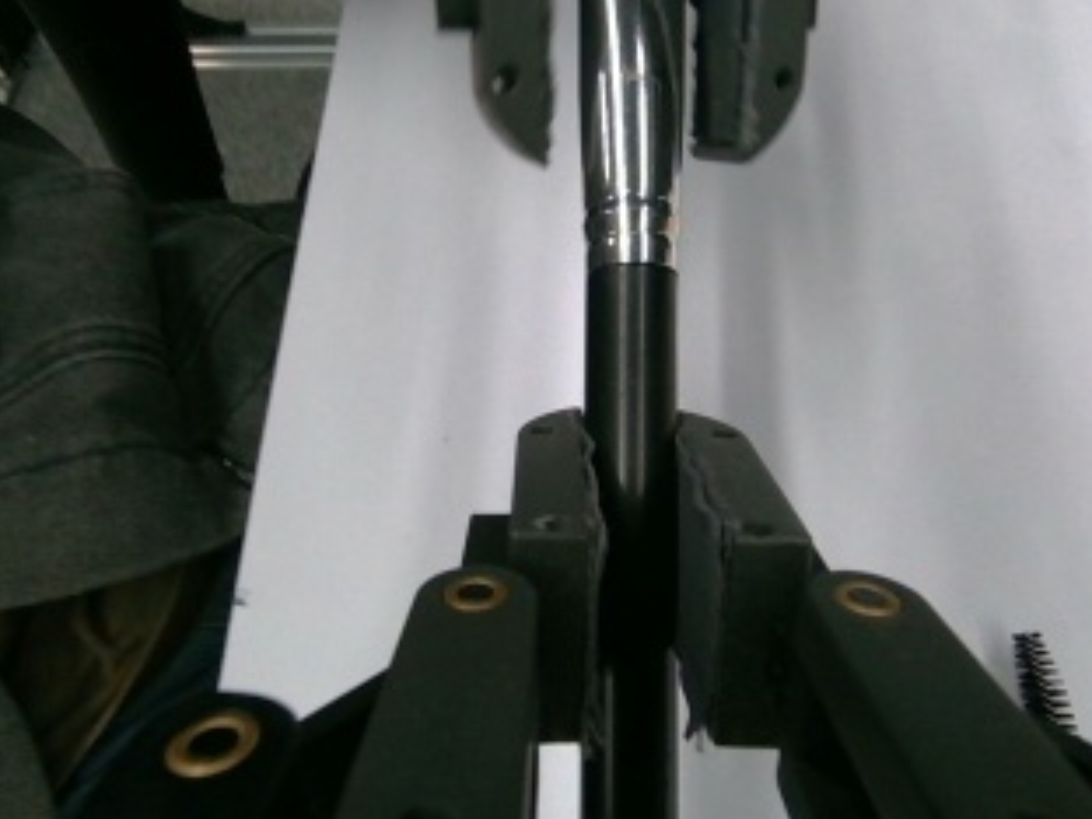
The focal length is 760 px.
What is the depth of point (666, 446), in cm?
9.0
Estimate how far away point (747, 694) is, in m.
0.073
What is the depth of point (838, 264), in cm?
19.7
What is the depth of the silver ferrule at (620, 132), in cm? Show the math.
Actual size ≈ 1.2 cm
Edge pixels: (582, 132), (680, 132)
Size in pixels = 680 - 582 = 98 px
Distance = focal length × actual size / size in pixels = 760 × 1.2 / 98 = 9.3 cm
